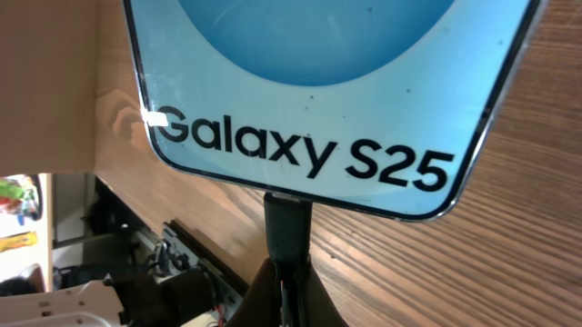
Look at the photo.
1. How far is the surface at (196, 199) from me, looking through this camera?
It's about 46.8 centimeters away.
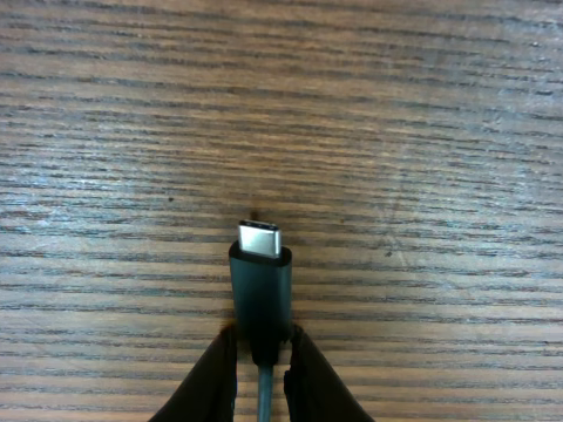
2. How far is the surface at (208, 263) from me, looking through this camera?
It's about 8.0 centimeters away.
